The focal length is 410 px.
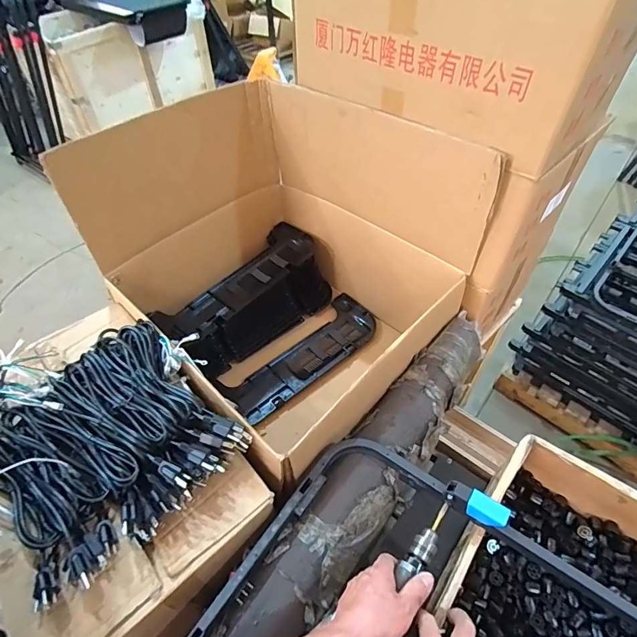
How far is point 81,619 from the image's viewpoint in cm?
51.2

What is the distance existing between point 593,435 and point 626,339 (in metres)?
0.417

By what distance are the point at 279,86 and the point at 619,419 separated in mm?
1602

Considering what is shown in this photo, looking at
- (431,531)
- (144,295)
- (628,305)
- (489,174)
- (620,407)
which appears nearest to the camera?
(431,531)

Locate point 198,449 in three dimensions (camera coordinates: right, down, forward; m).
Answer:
(-0.174, 0.190, 0.594)

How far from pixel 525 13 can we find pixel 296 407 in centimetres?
80.4

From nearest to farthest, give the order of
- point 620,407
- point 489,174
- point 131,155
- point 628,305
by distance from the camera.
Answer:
point 489,174
point 131,155
point 620,407
point 628,305

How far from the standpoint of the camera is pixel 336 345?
1.075 metres

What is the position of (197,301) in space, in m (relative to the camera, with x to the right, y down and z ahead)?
(-0.297, -0.042, 1.005)

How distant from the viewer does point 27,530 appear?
22.65 inches

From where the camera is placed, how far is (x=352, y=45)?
0.738 m

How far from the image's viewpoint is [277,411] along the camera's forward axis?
948mm

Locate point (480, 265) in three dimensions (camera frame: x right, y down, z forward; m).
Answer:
(0.322, -0.106, 0.825)

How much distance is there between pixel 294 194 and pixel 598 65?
691mm

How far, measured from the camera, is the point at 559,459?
0.696 m

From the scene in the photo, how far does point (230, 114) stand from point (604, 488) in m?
1.000

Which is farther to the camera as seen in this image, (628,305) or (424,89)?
(628,305)

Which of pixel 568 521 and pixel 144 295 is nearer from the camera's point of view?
pixel 568 521

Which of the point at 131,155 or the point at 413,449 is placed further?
the point at 131,155

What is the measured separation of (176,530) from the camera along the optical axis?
23.20 inches

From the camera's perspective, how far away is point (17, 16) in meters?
2.014

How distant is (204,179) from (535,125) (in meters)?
0.669

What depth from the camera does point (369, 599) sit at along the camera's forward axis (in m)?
0.497
